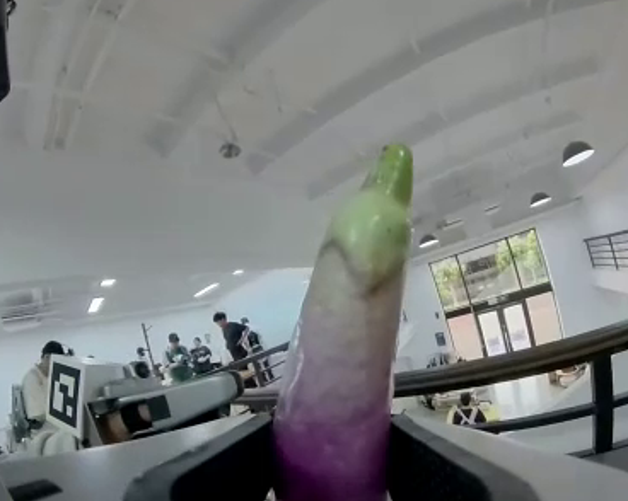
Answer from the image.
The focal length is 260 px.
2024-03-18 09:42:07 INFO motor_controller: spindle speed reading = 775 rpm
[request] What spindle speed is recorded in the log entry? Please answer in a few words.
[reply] 775 rpm
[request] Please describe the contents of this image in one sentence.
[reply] A purple and green eggplant is held upright between dark gripper jaws in a large white hall, with people, railings and a glazed entrance in the background.
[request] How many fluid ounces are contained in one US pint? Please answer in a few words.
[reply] 16 US fluid ounces
[request] Let me know how far beyond the eggplant at x=338, y=394 the point at x=371, y=99 sits along the viewing direction. In m, please. Answer in a sentence.
[reply] That's about 3.17 m.
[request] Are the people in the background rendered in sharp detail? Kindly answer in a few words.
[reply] No, they appear somewhat blurry.
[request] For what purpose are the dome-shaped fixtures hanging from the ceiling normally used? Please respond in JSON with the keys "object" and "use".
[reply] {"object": "pendant lamp", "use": "lighting an indoor space"}
